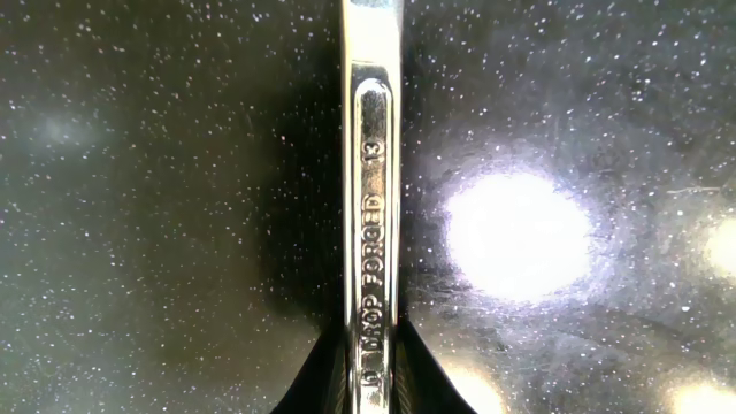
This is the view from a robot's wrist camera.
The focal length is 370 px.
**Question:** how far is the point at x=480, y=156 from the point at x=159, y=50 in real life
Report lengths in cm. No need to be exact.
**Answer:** roughly 7 centimeters

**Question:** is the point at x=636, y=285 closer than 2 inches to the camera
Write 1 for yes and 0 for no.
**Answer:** 0

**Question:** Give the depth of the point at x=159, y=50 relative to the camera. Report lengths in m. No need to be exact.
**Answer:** roughly 0.08 meters

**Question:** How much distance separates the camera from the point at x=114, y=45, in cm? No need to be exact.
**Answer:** roughly 8 centimeters

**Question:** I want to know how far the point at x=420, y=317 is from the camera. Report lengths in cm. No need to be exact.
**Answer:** roughly 10 centimeters

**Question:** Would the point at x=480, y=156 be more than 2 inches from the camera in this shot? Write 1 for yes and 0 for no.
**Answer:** 1

